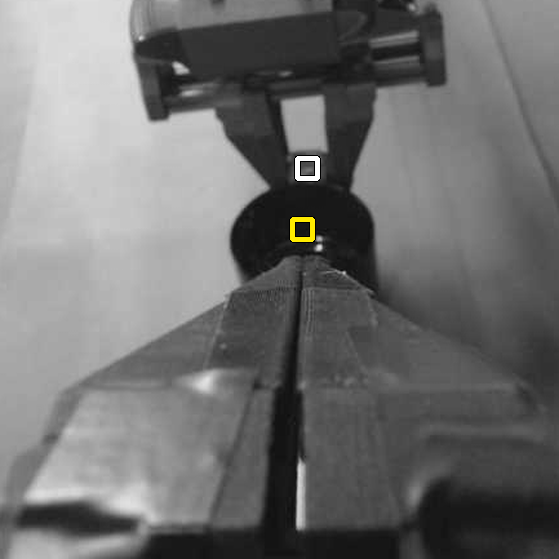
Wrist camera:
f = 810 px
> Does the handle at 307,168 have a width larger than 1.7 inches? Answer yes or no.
no
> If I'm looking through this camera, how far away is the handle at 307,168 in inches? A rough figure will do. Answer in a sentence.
The estimated depth of the handle at 307,168 from the camera is 17 inches.
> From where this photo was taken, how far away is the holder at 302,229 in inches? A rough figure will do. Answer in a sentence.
The holder at 302,229 lies at roughly 17 inches from the camera.
